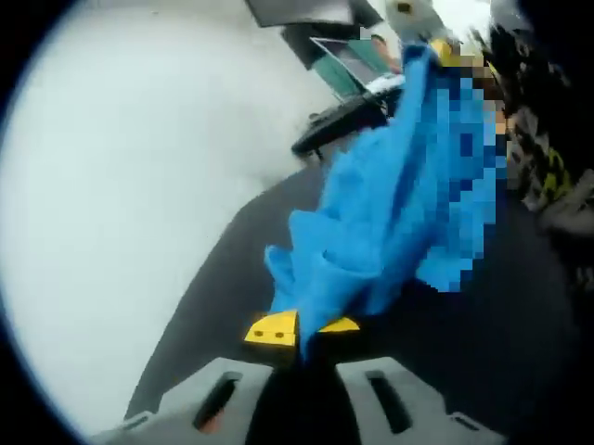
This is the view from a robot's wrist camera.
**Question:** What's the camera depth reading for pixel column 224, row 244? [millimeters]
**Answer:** Somewhere near 489 mm.

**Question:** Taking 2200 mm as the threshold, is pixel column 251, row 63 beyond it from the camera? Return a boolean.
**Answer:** False

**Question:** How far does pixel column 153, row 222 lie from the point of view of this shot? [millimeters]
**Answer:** Estimated at 430 mm.

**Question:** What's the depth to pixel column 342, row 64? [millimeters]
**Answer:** Estimated at 442 mm.

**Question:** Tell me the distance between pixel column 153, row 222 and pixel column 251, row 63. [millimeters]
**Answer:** Roughly 1151 mm.

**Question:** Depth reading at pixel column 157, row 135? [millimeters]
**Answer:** That's 470 mm.

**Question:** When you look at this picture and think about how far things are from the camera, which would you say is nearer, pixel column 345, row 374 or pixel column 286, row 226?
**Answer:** Closer: pixel column 345, row 374

